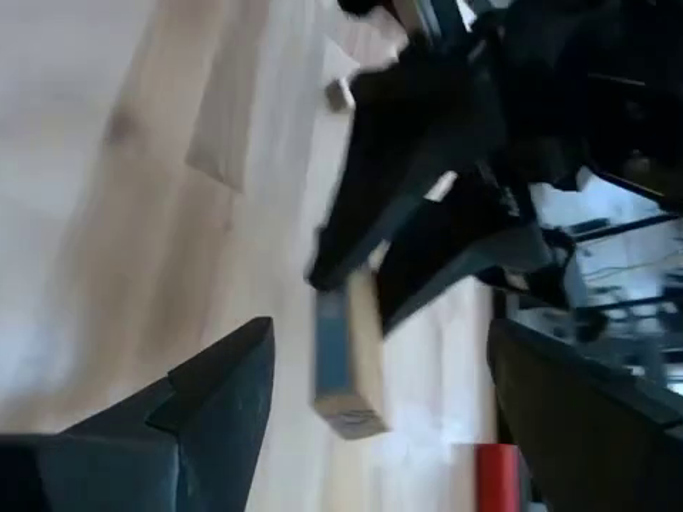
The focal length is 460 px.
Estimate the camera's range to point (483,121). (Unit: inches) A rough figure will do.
Close to 6 inches.
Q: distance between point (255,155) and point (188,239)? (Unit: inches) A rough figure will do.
approx 3 inches
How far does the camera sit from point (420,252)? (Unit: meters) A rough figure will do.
That's 0.19 meters.
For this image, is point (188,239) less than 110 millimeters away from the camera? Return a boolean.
false
